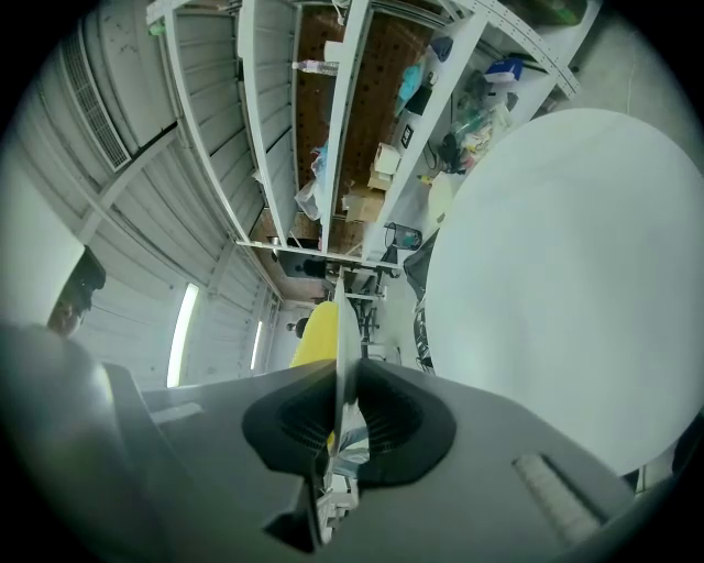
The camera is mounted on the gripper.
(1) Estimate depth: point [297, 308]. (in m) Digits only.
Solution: 4.59
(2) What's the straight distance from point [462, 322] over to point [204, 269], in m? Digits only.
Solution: 2.91
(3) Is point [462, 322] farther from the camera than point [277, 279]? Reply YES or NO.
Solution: NO
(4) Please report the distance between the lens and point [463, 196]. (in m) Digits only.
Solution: 0.28
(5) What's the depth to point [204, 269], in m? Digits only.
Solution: 1.93
